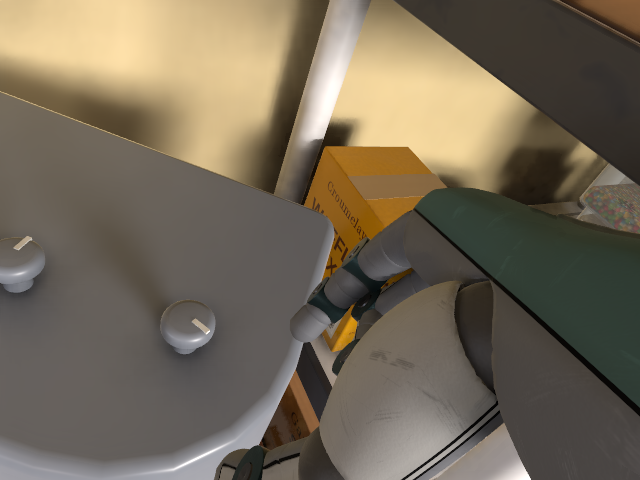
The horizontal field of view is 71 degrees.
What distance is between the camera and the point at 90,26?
0.422m

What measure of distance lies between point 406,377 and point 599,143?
8.52 inches

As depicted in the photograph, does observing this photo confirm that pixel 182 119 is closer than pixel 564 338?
No

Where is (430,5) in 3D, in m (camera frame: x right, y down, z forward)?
(0.080, -0.171, 0.329)

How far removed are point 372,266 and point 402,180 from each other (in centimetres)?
37.8

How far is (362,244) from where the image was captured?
174 mm

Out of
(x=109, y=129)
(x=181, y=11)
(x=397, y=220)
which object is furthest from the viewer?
(x=109, y=129)

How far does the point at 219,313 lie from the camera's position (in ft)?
0.835

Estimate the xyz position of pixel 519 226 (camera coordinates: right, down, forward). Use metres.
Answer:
(0.040, -0.003, 0.089)

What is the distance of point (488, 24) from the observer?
28.8 cm

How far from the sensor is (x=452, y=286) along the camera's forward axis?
0.290ft

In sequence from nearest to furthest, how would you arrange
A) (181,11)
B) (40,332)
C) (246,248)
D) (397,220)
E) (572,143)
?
(397,220) → (40,332) → (246,248) → (181,11) → (572,143)

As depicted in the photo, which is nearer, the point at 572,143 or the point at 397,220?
the point at 397,220

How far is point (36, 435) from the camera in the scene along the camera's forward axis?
7.27 inches

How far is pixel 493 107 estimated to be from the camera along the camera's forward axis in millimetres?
757

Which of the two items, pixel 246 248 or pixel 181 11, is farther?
pixel 181 11

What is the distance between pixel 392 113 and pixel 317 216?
0.380 m

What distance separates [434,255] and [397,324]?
2.7 cm

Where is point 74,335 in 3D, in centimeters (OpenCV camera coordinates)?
(-12.0, 4.7, 22.0)

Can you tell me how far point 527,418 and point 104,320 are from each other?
0.217m

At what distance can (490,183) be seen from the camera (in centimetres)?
92.6

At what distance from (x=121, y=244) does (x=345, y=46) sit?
32.3 cm

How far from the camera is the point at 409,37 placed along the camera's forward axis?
58.4 cm
